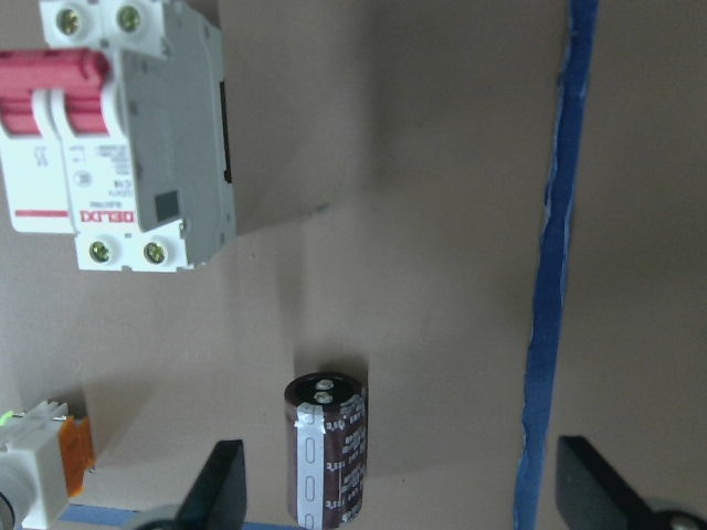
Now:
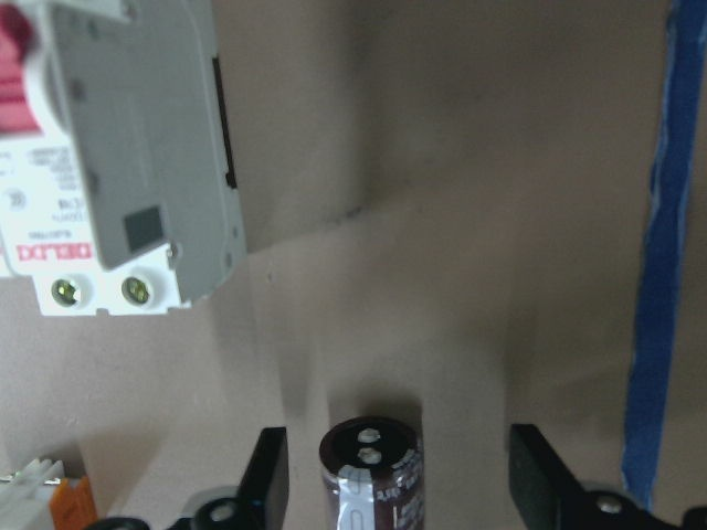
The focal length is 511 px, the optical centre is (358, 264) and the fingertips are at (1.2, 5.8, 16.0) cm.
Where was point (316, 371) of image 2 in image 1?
[286, 333]
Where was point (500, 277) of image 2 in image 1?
[433, 264]
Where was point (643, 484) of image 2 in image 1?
[538, 434]
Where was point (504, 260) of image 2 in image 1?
[436, 250]
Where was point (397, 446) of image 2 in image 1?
[345, 392]
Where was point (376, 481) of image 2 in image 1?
[327, 414]
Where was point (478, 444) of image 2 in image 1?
[411, 398]
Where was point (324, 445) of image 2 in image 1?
[288, 390]
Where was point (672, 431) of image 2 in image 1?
[560, 395]
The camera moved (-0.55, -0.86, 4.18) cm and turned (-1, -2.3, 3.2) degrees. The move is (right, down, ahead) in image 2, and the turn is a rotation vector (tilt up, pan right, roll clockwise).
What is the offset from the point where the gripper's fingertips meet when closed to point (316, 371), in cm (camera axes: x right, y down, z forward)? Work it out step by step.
In image 1: (286, 333)
Lens distortion: small
With the camera's turn undone = (286, 333) rotated by (1, 2.3, -3.2) degrees = (311, 327)
Disparity in y = 327 - 371 = -44 px
Pixels from centre = 327 - 264 = 63 px
Depth = (focal length × move down - pixels from centre × move ahead) / disparity = (511 × (-0.86) - 63 × 4.18) / (-44) = (-439.46 - 263.34) / (-44) = -702.8 / (-44) = 16.0 cm
Right of the camera = (x - centre x) × depth / focal length = (316 - 358) × 16.0 / 511 = -1.3 cm
Down from the camera = (y - centre y) × depth / focal length = (371 - 264) × 16.0 / 511 = 3.4 cm
Offset = (right, down, depth) - fingertips = (-1.3, 3.4, 16.0) - (1.2, 5.8, 16.0) = (-2.5, -2.4, 0.0) cm
Would closing now pinch that exact spot? no
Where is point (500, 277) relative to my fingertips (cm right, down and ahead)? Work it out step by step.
In image 1: (433, 264)
Lens distortion: small
With the camera's turn undone = (433, 264) rotated by (1, 2.3, -3.2) degrees = (454, 250)
Disparity in x = 454 - 500 = -46 px
Pixels from centre = 454 - 358 = 96 px
Depth = (focal length × move right - pixels from centre × move ahead) / disparity = (511 × (-0.55) - 96 × 4.18) / (-46) = (-281.05 - 401.28) / (-46) = -682.33 / (-46) = 14.8 cm
Right of the camera = (x - centre x) × depth / focal length = (500 - 358) × 14.8 / 511 = 4.1 cm
Down from the camera = (y - centre y) × depth / focal length = (277 - 264) × 14.8 / 511 = 0.4 cm
Offset = (right, down, depth) - fingertips = (4.1, 0.4, 14.8) - (1.2, 5.8, 16.0) = (2.9, -5.4, -1.2) cm
Would closing now pinch that exact spot? no
